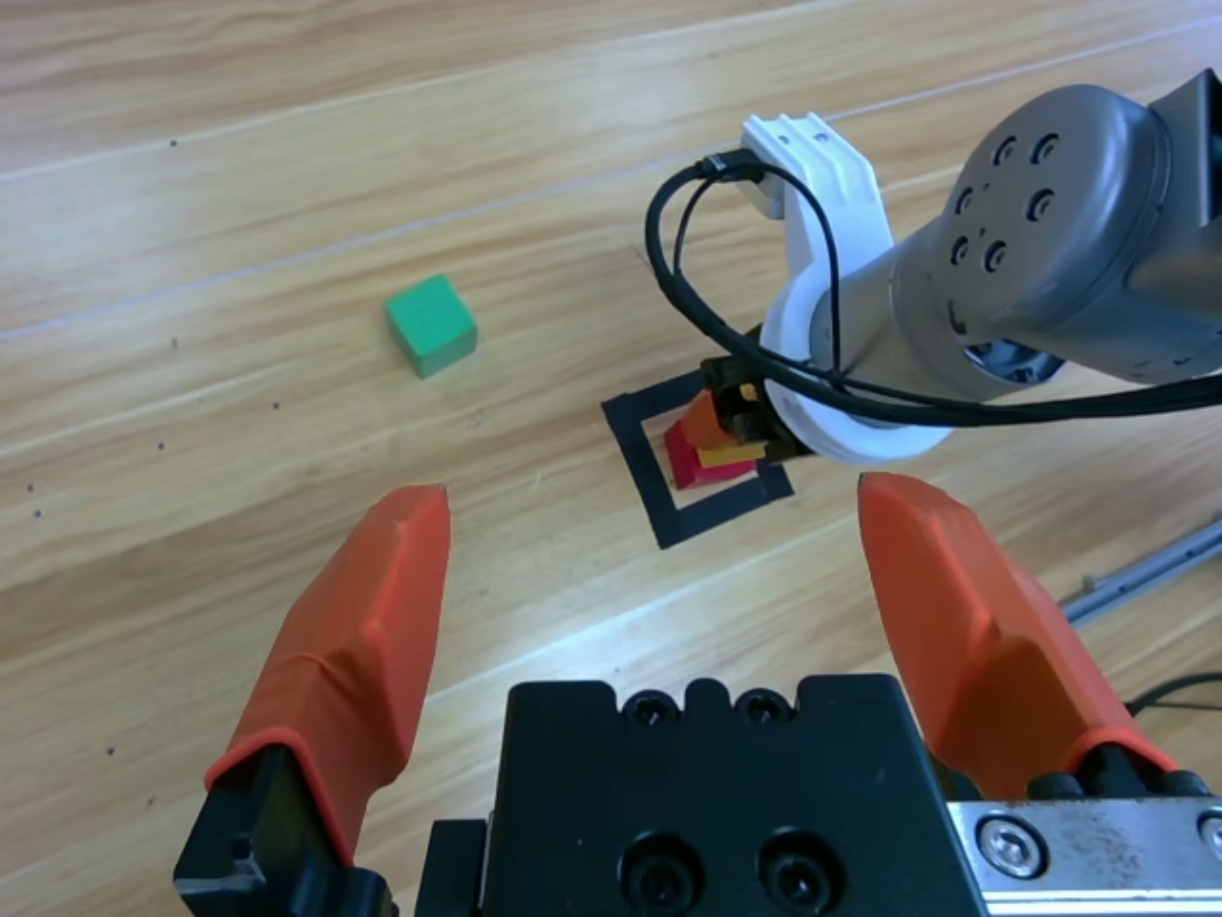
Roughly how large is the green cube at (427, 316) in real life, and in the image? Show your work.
Real size ≈ 4.8 cm
Endpoints: (413, 289), (452, 361)
Size in pixels = √((452 − 413)² + (361 − 289)²) = 82 px
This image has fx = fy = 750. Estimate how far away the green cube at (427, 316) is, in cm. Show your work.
Distance = focal length × real size / size in pixels = 750 × 4.8 / 82 = 43.9 cm
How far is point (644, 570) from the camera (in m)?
0.48
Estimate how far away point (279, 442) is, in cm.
44.9
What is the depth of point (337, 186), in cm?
49.0
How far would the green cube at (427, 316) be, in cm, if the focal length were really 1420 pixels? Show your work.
Distance = focal length × real size / size in pixels = 1420 × 4.8 / 82 = 83.1 cm
